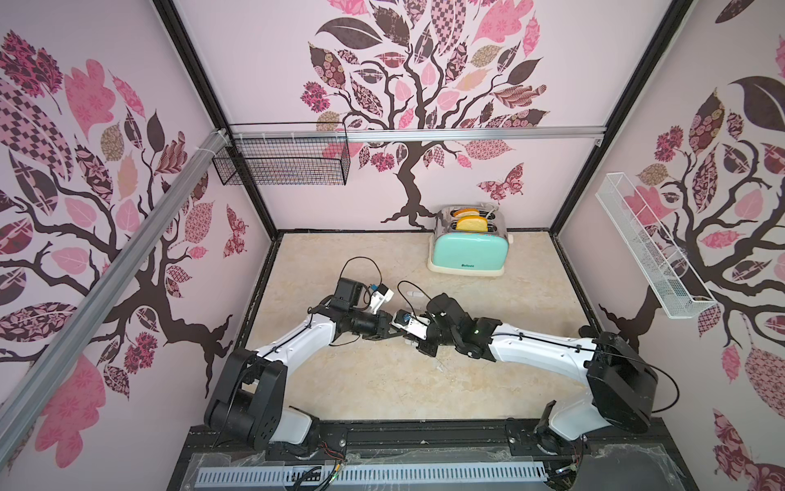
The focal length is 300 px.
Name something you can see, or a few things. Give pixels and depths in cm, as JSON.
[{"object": "white slotted cable duct", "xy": [506, 470], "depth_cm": 71.6}, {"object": "black base rail", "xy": [431, 445], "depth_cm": 75.4}, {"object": "mint green toaster", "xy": [466, 242], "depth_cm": 97.1}]
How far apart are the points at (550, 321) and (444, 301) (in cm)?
51.7
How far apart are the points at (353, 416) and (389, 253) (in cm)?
58.7
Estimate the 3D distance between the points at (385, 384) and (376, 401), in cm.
4.9
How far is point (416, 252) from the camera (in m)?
1.169
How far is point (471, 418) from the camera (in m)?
0.791
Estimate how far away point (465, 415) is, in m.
0.797
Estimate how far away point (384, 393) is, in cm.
83.7
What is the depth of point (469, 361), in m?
0.888
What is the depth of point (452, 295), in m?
1.040
